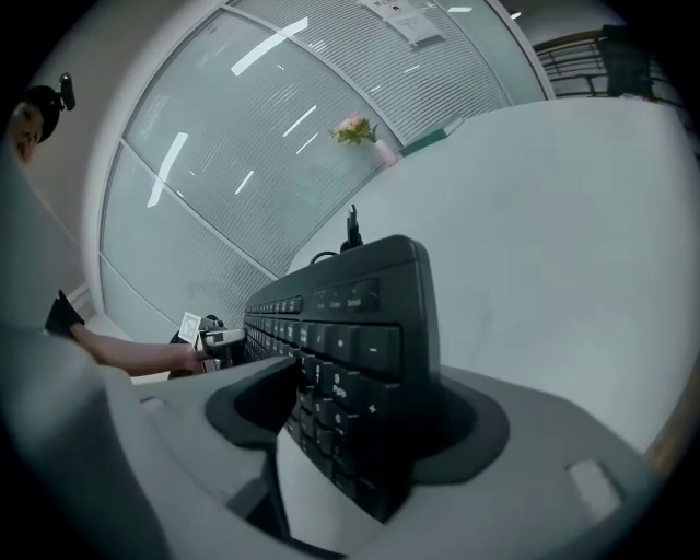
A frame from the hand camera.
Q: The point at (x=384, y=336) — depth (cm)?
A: Roughly 7.7 cm.
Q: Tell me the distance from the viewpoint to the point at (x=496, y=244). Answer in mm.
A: Close to 120 mm.
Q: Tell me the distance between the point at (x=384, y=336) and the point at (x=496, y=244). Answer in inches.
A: ~5.3 in
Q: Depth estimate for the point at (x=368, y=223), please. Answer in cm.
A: 39.3 cm.
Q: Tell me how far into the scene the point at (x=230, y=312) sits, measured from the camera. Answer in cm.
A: About 109.8 cm.
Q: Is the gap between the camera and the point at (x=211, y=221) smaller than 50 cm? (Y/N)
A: N
